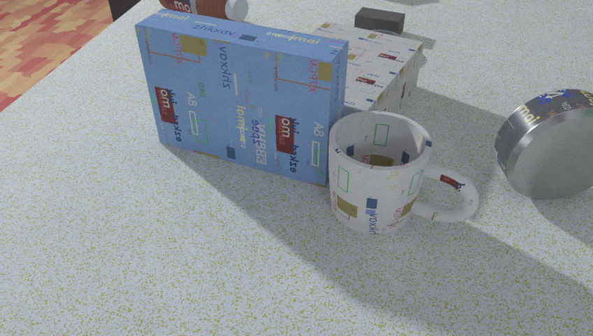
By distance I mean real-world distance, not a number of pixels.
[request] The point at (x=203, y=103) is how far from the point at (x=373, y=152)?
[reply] 14.2 cm.
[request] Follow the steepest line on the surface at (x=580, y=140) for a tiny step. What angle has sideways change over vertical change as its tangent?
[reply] 0 deg.
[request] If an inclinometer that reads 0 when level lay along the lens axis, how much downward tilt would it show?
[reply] 39 deg.
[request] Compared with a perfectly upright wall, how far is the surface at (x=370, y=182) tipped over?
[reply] 2 deg.
